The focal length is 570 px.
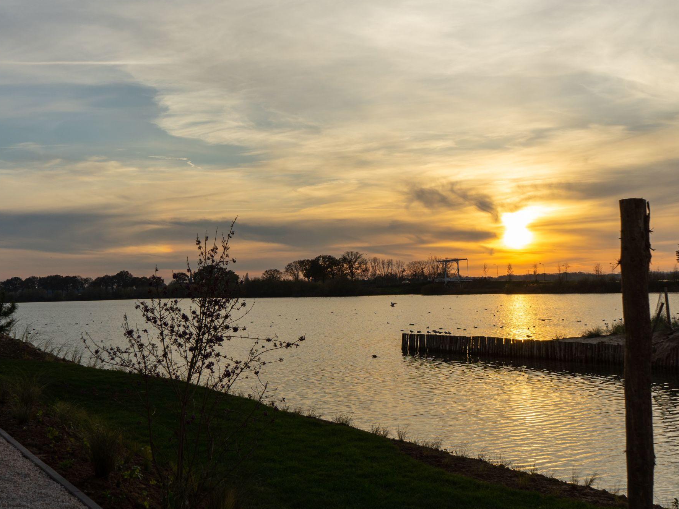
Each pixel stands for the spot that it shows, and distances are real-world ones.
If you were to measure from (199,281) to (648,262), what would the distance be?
16.1ft

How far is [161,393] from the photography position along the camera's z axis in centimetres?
1682

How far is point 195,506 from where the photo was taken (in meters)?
7.07

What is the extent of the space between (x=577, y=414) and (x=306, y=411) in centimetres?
927

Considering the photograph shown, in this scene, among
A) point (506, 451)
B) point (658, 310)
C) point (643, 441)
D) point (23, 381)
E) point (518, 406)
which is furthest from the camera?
point (658, 310)

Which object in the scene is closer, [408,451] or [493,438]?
[408,451]

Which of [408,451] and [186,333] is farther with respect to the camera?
[408,451]

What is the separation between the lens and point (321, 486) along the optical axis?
9620mm

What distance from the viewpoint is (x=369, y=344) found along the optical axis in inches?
1784

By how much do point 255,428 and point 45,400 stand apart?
489cm

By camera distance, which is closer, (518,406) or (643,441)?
(643,441)

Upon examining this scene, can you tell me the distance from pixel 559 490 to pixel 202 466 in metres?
6.01

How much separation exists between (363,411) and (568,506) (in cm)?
1147

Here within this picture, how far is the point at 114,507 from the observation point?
22.0 ft

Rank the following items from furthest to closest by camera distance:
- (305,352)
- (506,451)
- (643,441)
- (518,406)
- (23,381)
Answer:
(305,352) > (518,406) > (506,451) > (23,381) > (643,441)

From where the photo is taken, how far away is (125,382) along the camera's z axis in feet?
57.5

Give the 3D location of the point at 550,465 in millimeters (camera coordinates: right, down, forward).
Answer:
(5026, 5024, 13712)

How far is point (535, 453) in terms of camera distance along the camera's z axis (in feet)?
48.7

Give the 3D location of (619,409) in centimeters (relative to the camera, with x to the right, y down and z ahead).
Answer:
(975, 541, 2009)

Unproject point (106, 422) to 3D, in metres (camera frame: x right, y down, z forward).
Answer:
(-4.73, 3.40, 11.54)

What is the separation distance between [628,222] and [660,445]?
502 inches

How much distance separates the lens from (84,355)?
1445 inches

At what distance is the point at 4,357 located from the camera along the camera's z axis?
20.8 m
